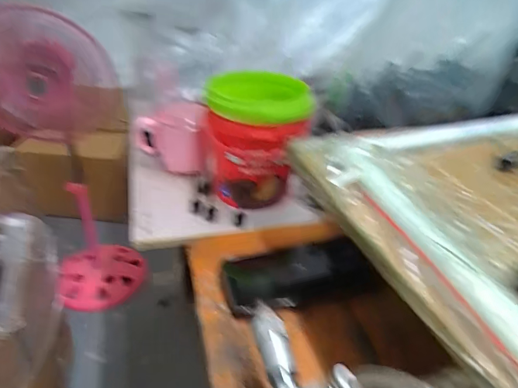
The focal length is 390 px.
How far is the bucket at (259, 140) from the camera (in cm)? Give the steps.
Edge pixels: (259, 71), (259, 208)
Actual span ≈ 18.5 cm
Apparent span = 208 - 71 = 137 px
Depth = focal length * actual span / apparent span = 390 * 18.5 / 137 = 52.7 cm
